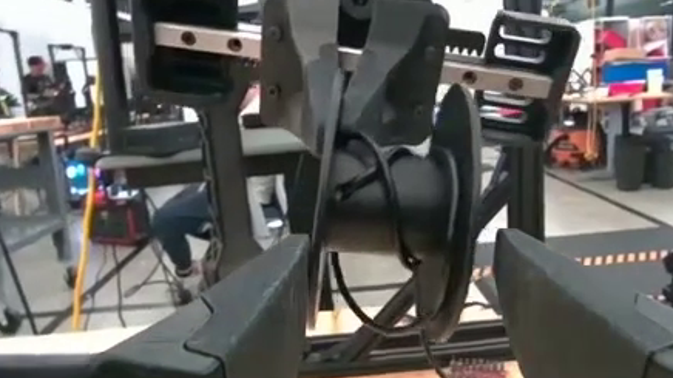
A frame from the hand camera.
How much distance separates the camera from pixel x=541, y=213?
roughly 582 mm
So is pixel x=624, y=263 further from the camera than 1000 mm, would you say? (yes/no)
yes
At what distance from the camera does pixel x=465, y=79 appear?
roughly 209 mm
